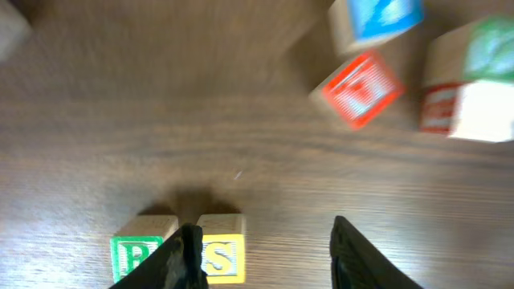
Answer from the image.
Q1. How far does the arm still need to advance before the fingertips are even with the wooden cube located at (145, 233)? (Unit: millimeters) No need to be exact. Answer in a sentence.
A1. Looking down the gripper's axis, the fingertips are behind the wooden cube located at (145, 233) by 44 mm.

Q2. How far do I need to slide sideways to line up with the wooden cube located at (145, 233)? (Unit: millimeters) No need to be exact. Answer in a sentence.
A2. For the fingers to line up with the wooden cube located at (145, 233), the hand should shift 65 mm left.

